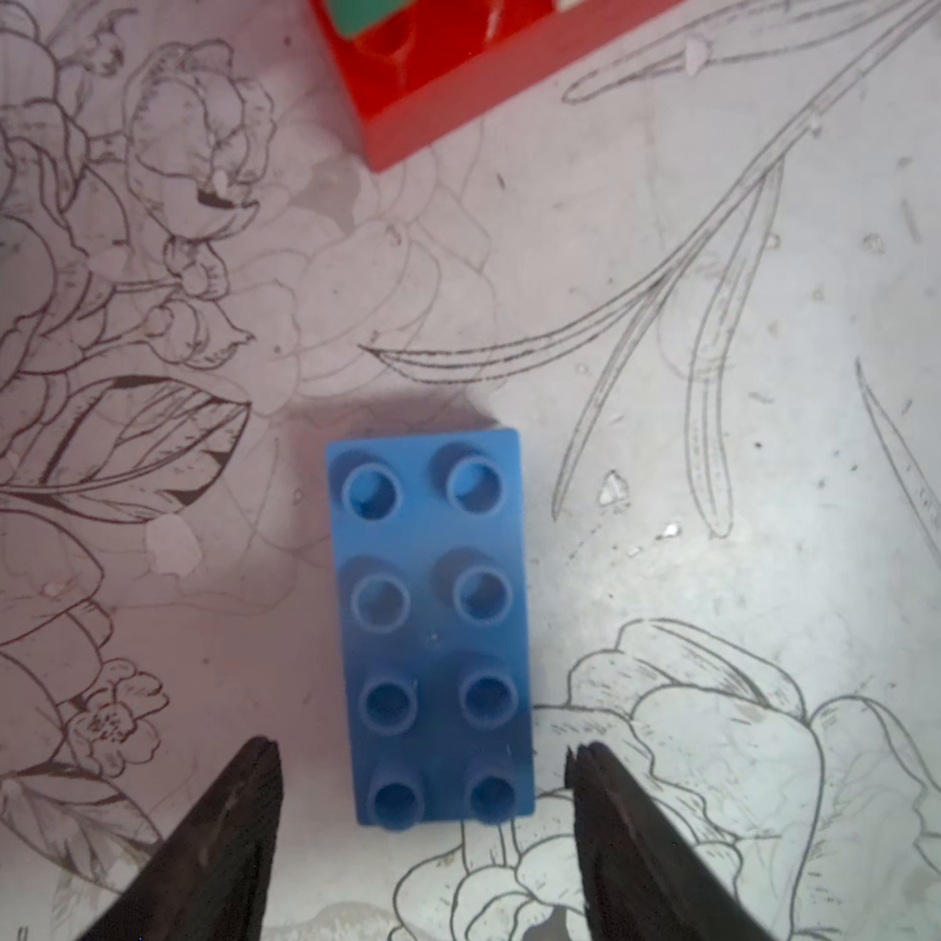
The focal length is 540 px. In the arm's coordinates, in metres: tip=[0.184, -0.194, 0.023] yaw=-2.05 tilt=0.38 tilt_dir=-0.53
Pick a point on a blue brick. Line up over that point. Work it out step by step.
Blue brick: pixel (430, 627)
Going straight down, the gripper lands at: (431, 772)
Gap right in the picture ≈ 0.000 m
Gap up in the picture ≈ 0.026 m
Picture right, in the arm's axes = (cos(yaw), sin(yaw)) = (cos(-2.05), sin(-2.05)) = (-0.461, -0.887)
Picture up, in the arm's axes = (-sin(yaw), cos(yaw)) = (0.887, -0.461)
Move = gap right × picture right + gap up × picture up = 0.000 × (-0.461, -0.887) + 0.026 × (0.887, -0.461) = (0.023, -0.012) m
New position = tip + move = (0.184, -0.194) + (0.023, -0.012) = (0.207, -0.206) m
Length of the move = √(0.023² + (-0.012)²) = 0.026 m
Already lined up (within 0.02 m)? 0.026 ≥ 0.02, so no
